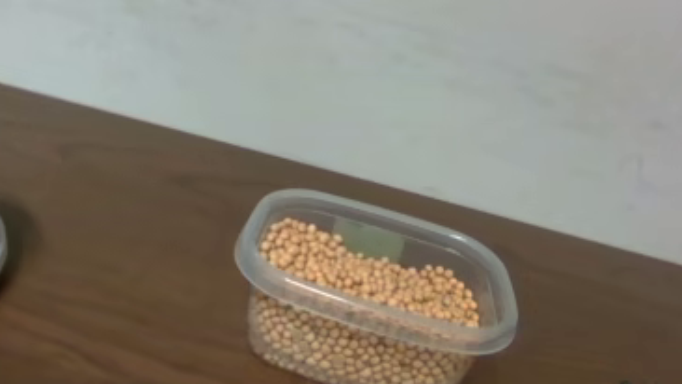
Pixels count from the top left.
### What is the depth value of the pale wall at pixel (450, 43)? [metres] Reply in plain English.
Seen from the camera, the pale wall at pixel (450, 43) lies at a depth of 0.571 m.

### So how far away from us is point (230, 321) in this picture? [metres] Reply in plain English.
The distance from the camera to point (230, 321) is 0.367 m.

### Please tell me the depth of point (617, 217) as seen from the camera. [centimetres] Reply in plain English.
Point (617, 217) is at a depth of 63.5 cm.

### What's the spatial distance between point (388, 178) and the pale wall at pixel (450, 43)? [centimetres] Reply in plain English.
The Euclidean distance from point (388, 178) to the pale wall at pixel (450, 43) measures 14.2 cm.

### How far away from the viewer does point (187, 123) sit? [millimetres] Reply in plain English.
The estimated depth of point (187, 123) from the camera is 611 mm.

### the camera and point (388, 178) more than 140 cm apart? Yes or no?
No.

